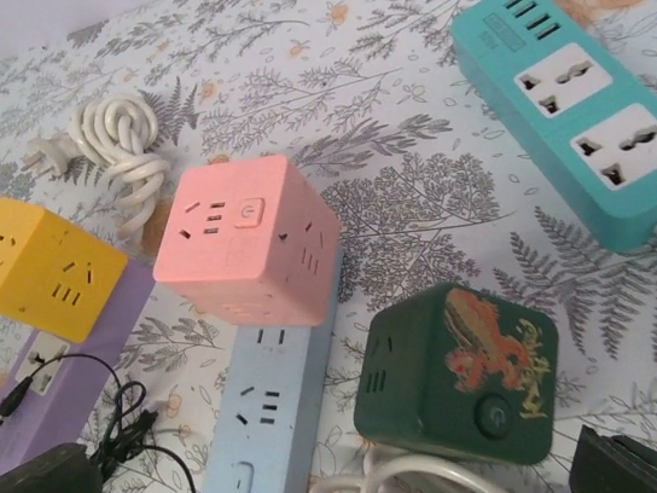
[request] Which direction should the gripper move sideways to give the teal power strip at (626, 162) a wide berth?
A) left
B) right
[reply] A) left
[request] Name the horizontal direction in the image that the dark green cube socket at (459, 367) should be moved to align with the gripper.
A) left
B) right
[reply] A) left
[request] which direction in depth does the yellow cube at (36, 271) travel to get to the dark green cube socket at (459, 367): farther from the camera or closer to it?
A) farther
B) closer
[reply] B) closer
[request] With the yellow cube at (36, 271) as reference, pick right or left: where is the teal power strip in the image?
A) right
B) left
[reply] A) right
